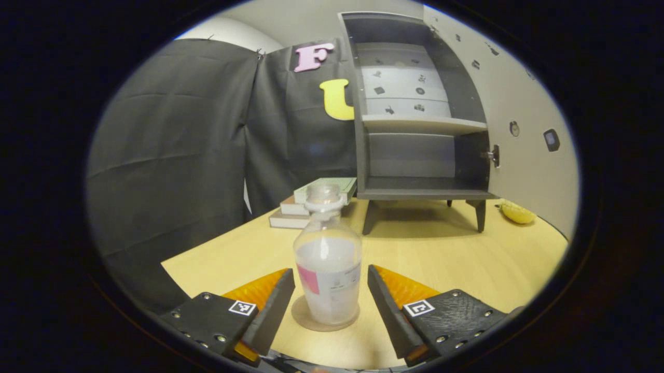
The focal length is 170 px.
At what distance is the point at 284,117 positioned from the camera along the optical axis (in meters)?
0.911

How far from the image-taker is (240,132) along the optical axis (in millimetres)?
935

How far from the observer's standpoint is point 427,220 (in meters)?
0.478

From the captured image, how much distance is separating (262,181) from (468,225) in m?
1.130

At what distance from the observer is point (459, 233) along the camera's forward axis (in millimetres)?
357

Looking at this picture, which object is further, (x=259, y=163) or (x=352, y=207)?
(x=259, y=163)

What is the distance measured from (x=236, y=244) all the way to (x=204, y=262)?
130 mm

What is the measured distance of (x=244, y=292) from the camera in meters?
0.087

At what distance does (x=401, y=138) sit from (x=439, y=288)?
0.562 meters

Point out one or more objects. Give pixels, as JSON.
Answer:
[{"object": "pink-and-white label", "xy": [327, 280]}, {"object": "round tan coaster", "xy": [302, 316]}]

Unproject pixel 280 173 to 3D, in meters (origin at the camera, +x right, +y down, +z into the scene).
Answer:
(-0.311, -0.105, 1.000)

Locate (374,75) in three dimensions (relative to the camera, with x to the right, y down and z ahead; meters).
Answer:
(0.194, -0.566, 0.556)

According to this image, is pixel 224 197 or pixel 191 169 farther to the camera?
pixel 224 197

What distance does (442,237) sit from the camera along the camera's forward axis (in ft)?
1.186

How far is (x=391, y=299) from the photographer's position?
3.25 inches

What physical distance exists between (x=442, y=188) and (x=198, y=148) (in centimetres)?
108.1

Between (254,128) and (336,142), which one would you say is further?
(254,128)

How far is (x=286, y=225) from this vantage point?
1.713ft
